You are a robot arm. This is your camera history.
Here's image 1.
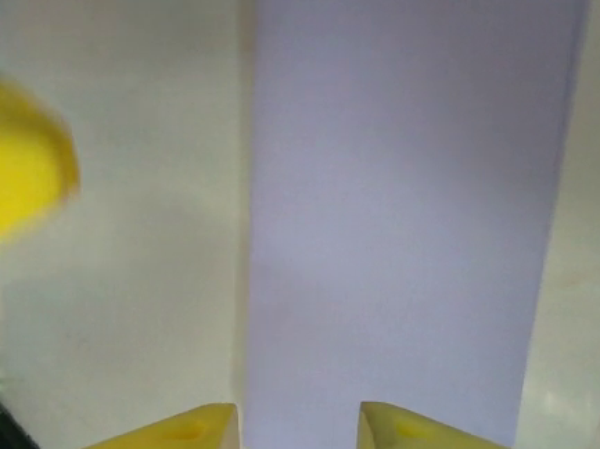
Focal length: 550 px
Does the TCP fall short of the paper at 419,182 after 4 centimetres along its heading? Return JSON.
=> {"result": true}
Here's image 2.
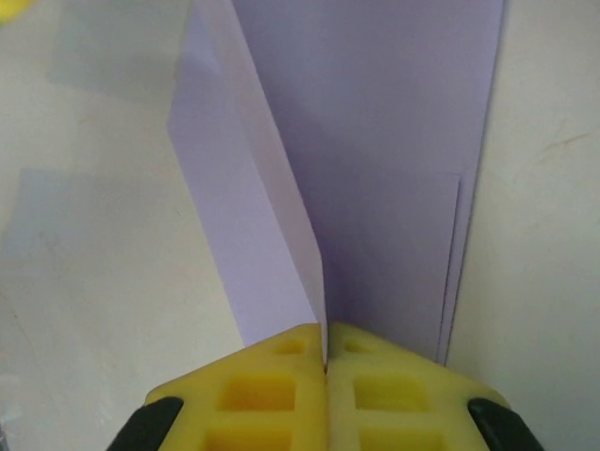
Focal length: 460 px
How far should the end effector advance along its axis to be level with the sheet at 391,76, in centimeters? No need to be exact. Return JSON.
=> {"result_cm": 3}
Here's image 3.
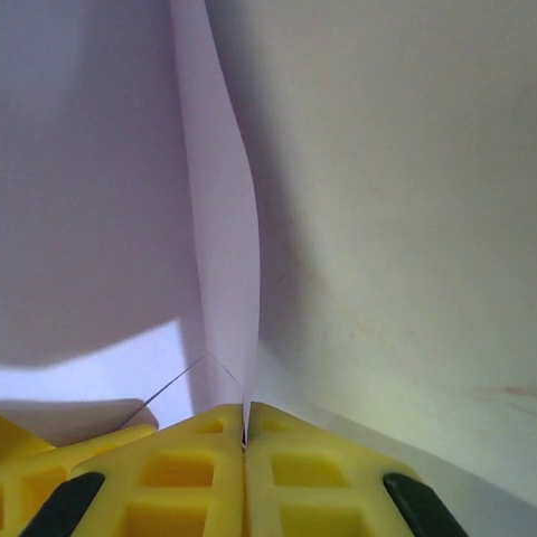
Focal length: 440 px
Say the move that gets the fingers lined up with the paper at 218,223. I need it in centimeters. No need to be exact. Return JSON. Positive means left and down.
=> {"left_cm": 1, "down_cm": -4}
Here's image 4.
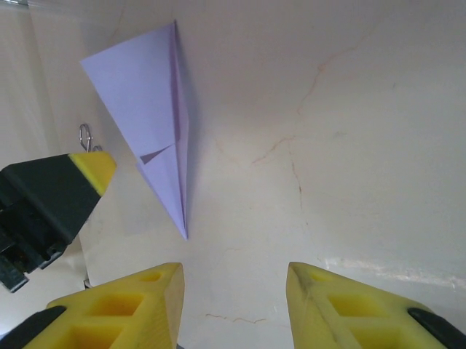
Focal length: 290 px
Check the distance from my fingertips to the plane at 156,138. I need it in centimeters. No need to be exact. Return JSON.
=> {"result_cm": 21}
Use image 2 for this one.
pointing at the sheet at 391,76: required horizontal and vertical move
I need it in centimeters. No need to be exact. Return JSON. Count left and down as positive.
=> {"left_cm": -1, "down_cm": -5}
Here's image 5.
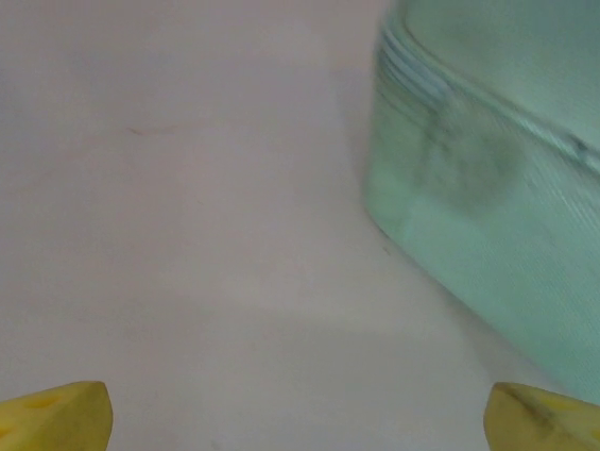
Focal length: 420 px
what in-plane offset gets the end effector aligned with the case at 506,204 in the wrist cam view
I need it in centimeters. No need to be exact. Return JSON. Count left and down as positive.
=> {"left_cm": -7, "down_cm": -3}
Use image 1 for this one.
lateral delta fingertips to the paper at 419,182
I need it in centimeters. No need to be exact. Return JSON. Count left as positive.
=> {"left_cm": -3}
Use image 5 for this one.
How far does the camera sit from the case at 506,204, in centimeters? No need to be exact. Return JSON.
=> {"result_cm": 13}
